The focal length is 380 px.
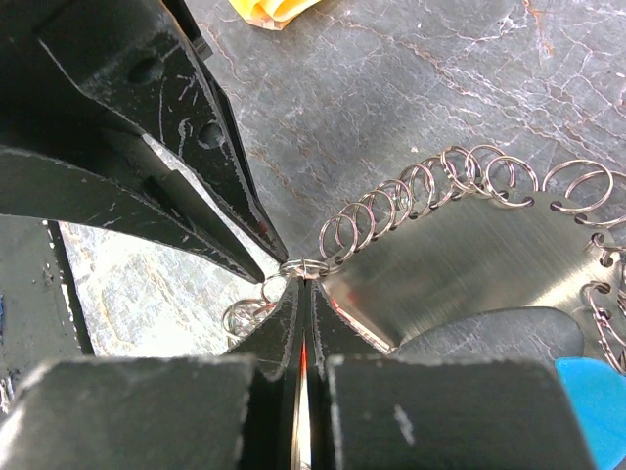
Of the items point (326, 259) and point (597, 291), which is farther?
point (326, 259)

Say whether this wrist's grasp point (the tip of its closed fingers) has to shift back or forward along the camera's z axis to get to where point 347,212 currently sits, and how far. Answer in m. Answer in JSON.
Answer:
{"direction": "forward", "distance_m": 0.034}

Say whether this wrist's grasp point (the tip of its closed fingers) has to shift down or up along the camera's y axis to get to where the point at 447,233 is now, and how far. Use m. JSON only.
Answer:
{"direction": "up", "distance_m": 0.022}

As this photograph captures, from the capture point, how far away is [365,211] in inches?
7.07

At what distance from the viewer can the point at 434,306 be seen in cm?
16.3

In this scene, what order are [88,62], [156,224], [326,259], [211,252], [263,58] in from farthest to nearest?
[263,58] > [326,259] > [211,252] > [156,224] > [88,62]

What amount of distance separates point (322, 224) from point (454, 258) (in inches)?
2.46

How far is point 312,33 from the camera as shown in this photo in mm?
205

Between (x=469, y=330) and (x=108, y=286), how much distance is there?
204 mm

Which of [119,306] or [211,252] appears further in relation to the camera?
[119,306]

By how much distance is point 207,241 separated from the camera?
0.461ft

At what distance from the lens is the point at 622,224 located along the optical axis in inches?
5.62

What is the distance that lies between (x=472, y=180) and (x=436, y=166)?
0.017 metres

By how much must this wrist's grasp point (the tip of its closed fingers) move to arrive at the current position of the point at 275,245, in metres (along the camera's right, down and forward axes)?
(-0.013, -0.017, 0.010)

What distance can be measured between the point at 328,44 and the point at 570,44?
0.110 m

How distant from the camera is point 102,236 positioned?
0.790 feet

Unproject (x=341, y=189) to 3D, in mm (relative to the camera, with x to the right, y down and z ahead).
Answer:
(15, -23, 186)

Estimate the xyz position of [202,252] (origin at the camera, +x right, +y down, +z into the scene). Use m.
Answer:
(-0.040, 0.006, 0.142)

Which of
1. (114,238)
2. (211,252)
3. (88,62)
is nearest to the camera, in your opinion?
(88,62)

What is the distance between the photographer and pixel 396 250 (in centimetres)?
17.2

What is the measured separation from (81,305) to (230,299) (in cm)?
11.0

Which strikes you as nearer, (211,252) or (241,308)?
(211,252)

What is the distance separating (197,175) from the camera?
0.392 feet

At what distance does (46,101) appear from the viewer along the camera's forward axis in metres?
0.089

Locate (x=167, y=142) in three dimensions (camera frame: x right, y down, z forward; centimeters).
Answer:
(-3.8, -2.5, 10.1)

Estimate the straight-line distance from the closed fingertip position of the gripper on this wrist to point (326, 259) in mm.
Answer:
37

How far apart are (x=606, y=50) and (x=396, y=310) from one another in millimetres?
136
